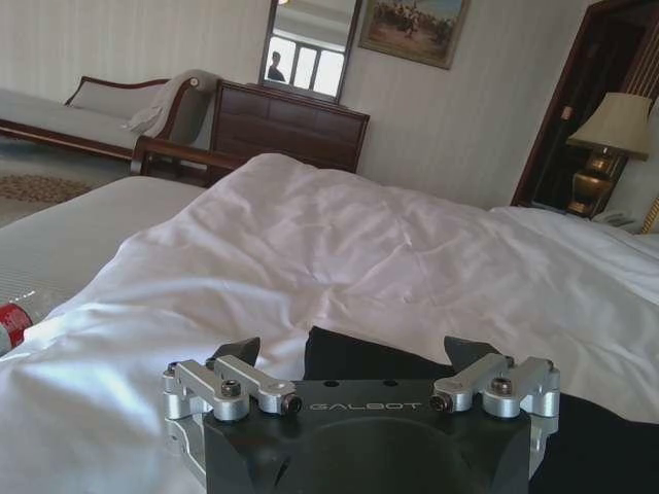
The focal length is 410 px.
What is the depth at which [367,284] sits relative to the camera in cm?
67.7

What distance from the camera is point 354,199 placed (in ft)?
4.034

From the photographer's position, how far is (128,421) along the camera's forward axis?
295 mm

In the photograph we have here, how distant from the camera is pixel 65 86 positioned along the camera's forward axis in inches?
132.27

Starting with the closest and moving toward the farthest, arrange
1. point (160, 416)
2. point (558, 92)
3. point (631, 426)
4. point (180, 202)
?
point (160, 416) < point (631, 426) < point (180, 202) < point (558, 92)

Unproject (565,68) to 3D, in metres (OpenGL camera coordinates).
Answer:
(1.947, 1.541, -3.358)

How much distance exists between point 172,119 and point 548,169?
122.59 inches

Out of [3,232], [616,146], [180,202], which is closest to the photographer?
[3,232]

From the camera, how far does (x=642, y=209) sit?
7.704ft

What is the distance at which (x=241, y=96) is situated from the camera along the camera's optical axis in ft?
9.784

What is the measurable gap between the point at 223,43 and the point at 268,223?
3.066 m

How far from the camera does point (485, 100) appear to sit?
3.523 m

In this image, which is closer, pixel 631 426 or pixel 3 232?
pixel 631 426

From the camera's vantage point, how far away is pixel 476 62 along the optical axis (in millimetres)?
3412

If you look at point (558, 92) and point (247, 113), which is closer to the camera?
point (247, 113)

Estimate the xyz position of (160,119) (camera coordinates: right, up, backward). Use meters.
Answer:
(-1.192, 0.924, -2.800)

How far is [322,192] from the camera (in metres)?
1.235

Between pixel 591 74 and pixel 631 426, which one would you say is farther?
pixel 591 74

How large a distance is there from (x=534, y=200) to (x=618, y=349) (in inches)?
131.56

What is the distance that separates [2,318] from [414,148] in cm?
347.8

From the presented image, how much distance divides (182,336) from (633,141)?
2714 mm

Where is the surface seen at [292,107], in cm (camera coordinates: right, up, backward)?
(-29.2, 108.7, -302.7)

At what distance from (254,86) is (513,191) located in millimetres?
2500
